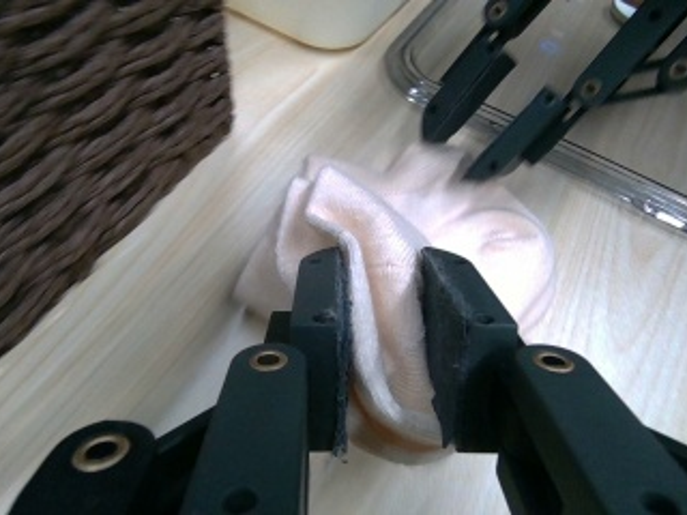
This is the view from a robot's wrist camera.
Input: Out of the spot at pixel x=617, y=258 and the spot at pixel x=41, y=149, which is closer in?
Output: The spot at pixel x=41, y=149, it seems.
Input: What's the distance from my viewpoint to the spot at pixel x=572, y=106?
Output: Its depth is about 15.0 cm.
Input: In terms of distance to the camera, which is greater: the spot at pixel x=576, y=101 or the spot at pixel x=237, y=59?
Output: The spot at pixel x=237, y=59, by depth.
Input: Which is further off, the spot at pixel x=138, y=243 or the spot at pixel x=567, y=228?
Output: The spot at pixel x=567, y=228 is the farther one.
